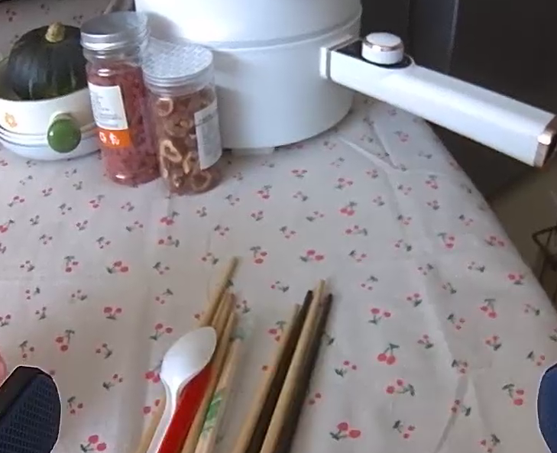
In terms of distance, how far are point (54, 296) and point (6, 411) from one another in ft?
1.101

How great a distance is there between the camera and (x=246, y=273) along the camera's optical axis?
0.422 metres

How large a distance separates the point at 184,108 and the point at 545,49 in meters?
0.650

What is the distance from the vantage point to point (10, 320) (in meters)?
0.381

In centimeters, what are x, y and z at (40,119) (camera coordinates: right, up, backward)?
(-22.1, 9.6, -48.4)

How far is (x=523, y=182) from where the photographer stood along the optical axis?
0.981 m

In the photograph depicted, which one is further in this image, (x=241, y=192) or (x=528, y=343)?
(x=241, y=192)

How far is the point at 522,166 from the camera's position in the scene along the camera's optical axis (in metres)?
0.973

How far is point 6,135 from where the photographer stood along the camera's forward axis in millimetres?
508

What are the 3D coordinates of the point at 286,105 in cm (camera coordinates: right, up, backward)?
(0.7, 10.8, -49.9)

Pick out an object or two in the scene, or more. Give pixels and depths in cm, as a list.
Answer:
- white electric pot (254, 17): 43.5 cm
- white spoon (186, 359): 33.6 cm

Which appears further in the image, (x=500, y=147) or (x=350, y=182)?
(x=350, y=182)

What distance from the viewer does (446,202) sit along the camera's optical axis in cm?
47.9

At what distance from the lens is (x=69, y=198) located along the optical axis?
0.489 metres

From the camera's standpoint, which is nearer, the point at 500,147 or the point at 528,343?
the point at 528,343

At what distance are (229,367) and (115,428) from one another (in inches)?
3.22

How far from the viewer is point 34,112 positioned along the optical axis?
480 millimetres

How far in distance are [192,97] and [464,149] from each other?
1.784ft
